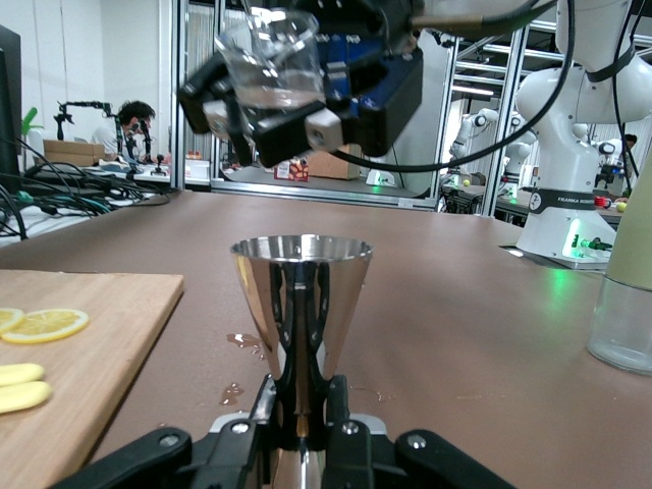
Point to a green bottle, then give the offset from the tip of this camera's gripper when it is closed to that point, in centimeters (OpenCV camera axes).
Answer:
(628, 294), offset (29.8, -1.8, 21.2)

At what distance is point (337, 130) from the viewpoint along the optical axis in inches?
9.40

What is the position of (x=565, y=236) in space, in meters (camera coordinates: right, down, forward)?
(0.486, -0.025, 0.805)

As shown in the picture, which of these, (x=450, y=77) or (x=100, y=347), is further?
(x=450, y=77)

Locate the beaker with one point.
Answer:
[269,62]

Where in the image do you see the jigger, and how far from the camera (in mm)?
(304, 294), 108 mm

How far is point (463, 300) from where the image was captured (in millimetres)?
538

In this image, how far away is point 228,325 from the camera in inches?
15.52

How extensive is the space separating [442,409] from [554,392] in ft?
0.364

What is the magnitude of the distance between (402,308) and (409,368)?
5.77 inches

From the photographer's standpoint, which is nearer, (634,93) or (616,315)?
(616,315)

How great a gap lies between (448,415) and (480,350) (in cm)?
12.6

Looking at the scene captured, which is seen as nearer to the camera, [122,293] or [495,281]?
[122,293]

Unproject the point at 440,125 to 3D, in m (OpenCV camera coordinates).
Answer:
(0.589, -0.651, 2.081)

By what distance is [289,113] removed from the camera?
22.8 cm

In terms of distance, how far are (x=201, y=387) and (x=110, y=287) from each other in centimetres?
19.3

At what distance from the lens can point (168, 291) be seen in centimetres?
41.7

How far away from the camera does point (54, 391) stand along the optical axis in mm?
239

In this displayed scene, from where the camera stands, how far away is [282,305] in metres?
0.110

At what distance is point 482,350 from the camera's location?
0.392 m
